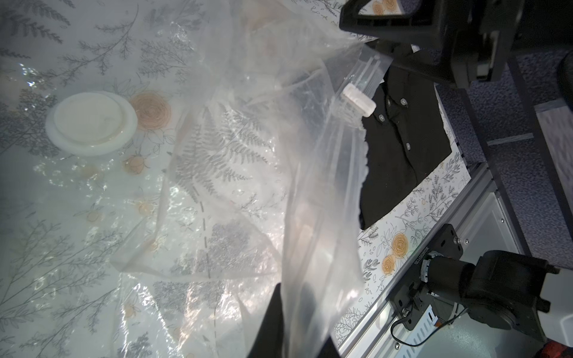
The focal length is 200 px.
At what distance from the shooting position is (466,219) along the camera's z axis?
432mm

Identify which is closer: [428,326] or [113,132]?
[113,132]

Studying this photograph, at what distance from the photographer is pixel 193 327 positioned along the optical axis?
8.55 inches

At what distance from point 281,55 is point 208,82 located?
110 mm

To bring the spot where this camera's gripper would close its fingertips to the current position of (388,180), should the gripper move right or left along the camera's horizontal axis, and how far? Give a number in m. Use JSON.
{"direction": "right", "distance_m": 0.160}

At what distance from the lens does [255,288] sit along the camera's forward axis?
24.7 cm

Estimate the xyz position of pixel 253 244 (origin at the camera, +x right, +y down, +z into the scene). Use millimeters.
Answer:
(-44, 78, 250)

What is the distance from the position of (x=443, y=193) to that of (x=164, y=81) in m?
0.51

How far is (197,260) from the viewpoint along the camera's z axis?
0.22 m

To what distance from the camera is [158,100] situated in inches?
8.73

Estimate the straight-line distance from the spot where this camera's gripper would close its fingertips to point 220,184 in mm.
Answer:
172

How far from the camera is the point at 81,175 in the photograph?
0.629ft

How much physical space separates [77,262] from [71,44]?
19.7cm

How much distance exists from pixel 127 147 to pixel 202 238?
0.388 ft

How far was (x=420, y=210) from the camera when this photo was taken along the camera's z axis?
0.38 m

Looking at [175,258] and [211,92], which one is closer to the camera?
[175,258]

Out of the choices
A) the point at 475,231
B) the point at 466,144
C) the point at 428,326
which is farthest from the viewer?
the point at 466,144

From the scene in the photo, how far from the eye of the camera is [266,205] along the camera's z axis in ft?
0.85

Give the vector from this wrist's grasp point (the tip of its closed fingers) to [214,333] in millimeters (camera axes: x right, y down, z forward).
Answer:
(-84, 114, 130)

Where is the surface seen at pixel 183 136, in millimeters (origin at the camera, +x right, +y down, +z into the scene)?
(-120, -43, 229)

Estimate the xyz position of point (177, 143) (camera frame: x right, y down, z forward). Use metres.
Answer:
(-0.125, -0.036, 0.226)

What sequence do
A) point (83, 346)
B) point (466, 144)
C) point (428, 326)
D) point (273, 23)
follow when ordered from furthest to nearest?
point (466, 144), point (428, 326), point (273, 23), point (83, 346)

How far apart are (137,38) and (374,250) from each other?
1.341 feet

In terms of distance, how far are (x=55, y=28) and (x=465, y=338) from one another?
2.431 ft

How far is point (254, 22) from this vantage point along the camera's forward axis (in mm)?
274

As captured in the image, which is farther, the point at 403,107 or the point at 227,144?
the point at 403,107

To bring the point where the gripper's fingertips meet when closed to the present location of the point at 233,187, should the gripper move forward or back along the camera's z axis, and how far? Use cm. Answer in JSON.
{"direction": "forward", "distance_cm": 15.1}
